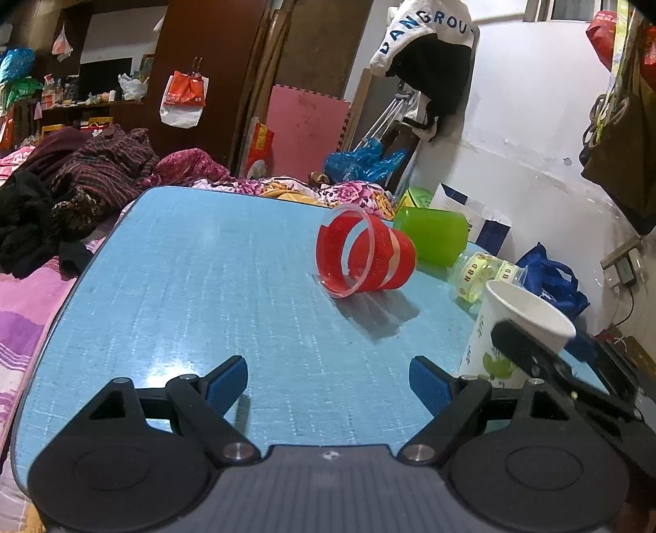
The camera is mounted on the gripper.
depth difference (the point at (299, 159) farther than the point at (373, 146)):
1.10 metres.
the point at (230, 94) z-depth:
1.89 metres.
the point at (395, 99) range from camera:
1.70 metres.
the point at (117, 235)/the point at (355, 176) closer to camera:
The point at (117, 235).
